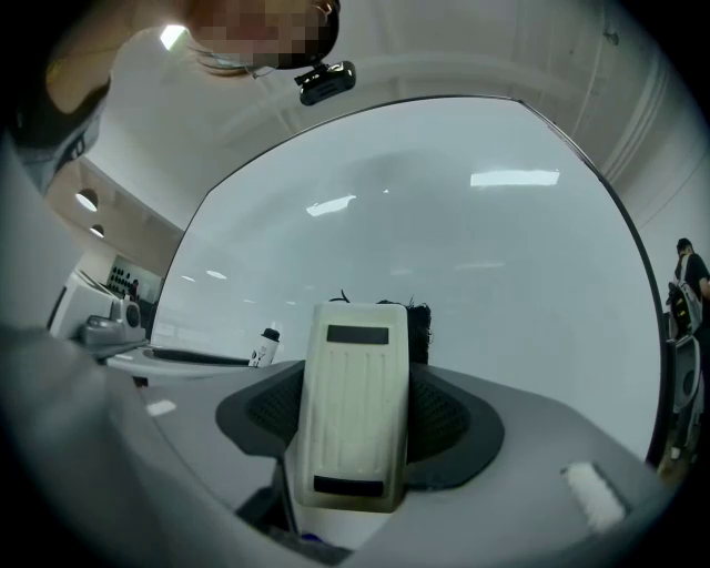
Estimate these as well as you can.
What depth would a depth sensor at the camera report for the cream eraser @ (353, 416) (inches)?
2.7 inches.
Looking at this photo, would you say the surface at (383, 340) is nearer to the camera than the surface at (382, 210)? Yes or no?
Yes.
What depth would a depth sensor at the camera report for the surface at (503, 237) (inches)?
4.7 inches.
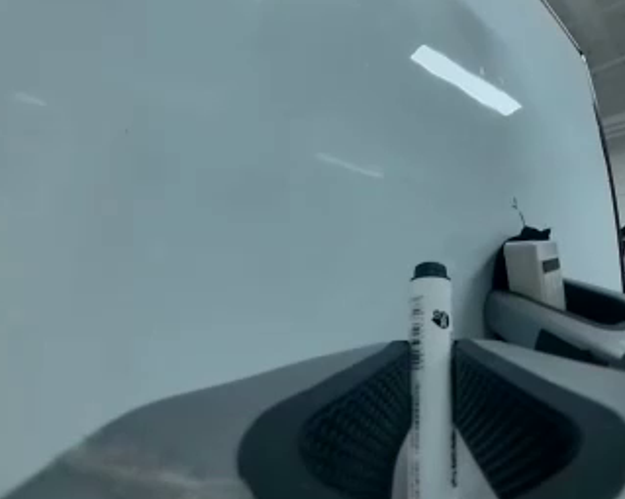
What depth would a depth sensor at the camera report for the surface at (531, 145) (inches)?
9.0 inches.
Looking at this photo, would you say the surface at (477, 239) is nearer to the camera than the whiteboard marker @ (430, 429)? Yes or no?
No.
What depth would a depth sensor at the camera report for the surface at (520, 370) (inches)?
2.7 inches.
